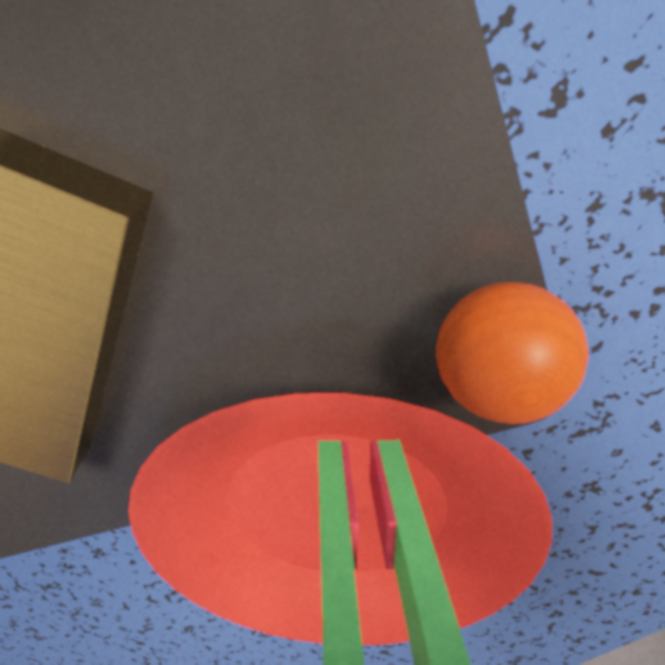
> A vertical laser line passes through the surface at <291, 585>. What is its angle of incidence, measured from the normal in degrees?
About 25 deg
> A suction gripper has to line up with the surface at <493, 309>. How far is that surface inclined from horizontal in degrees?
About 76 deg
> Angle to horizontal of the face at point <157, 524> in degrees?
About 28 deg
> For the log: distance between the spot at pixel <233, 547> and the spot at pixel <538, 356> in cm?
About 18.4 cm
